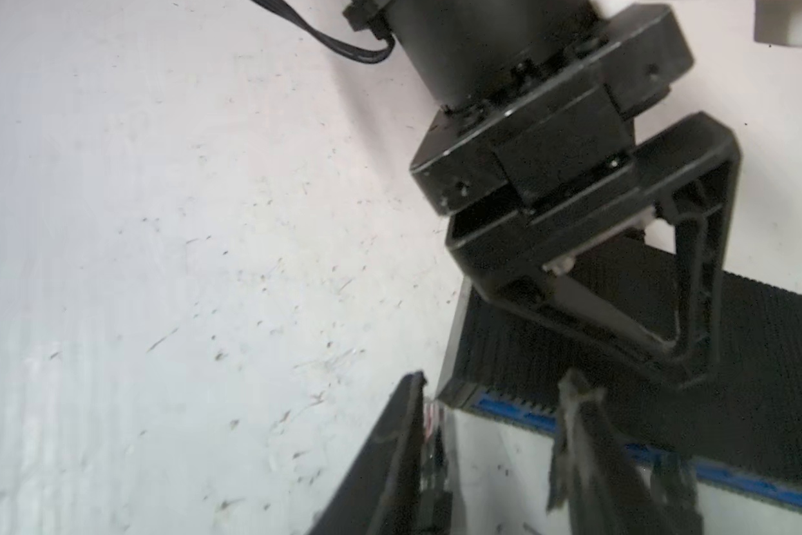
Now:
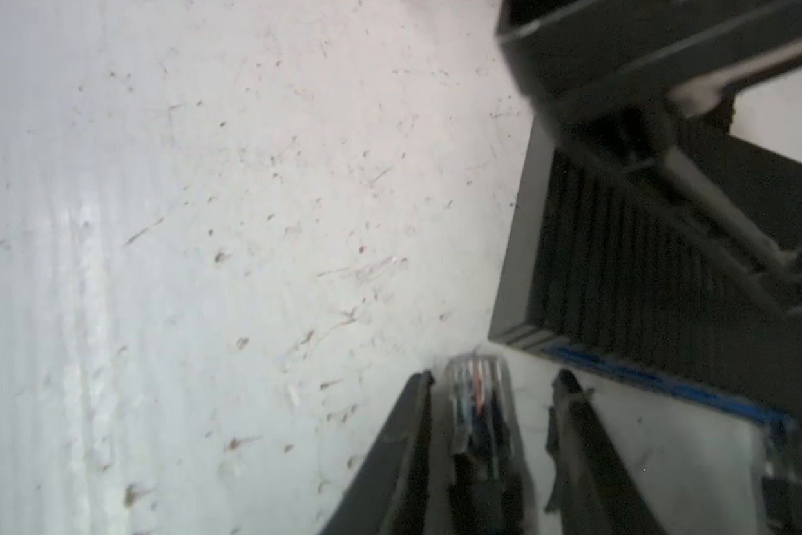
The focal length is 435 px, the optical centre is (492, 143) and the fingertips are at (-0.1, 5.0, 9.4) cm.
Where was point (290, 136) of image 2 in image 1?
[277, 258]
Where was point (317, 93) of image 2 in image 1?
[299, 223]
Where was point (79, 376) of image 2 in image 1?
[108, 456]
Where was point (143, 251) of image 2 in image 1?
[161, 355]
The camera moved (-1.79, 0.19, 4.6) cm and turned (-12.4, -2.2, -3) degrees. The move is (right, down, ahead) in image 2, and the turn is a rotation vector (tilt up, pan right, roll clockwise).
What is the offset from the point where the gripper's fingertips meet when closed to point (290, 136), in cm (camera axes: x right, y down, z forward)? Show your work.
Match in image 1: (277, 258)
Lens distortion: small, but non-square pixels can throw off triangulation
Depth by eye ≈ 12.0 cm
Right of the camera = (x − centre x) × depth ÷ focal length = (290 − 492) × 12.0 ÷ 435 = -5.6 cm
Down from the camera = (y − centre y) × depth ÷ focal length = (136 − 143) × 12.0 ÷ 435 = -0.2 cm
From the fingertips = (right, down, depth) − fingertips = (-5.6, -0.2, 12.0) − (-0.1, 5.0, 9.4) = (-5.5, -5.2, 2.6) cm
Would the fingertips close on that exact spot? no
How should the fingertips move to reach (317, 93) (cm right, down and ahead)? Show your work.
Match in image 1: (299, 223)
Lens distortion: small, but non-square pixels can throw off triangulation
Depth by eye ≈ 12.8 cm
Right of the camera = (x − centre x) × depth ÷ focal length = (317 − 492) × 12.8 ÷ 435 = -5.1 cm
Down from the camera = (y − centre y) × depth ÷ focal length = (93 − 143) × 12.8 ÷ 435 = -1.5 cm
From the fingertips = (right, down, depth) − fingertips = (-5.1, -1.5, 12.8) − (-0.1, 5.0, 9.4) = (-5.0, -6.5, 3.4) cm
Would the fingertips close on that exact spot? no
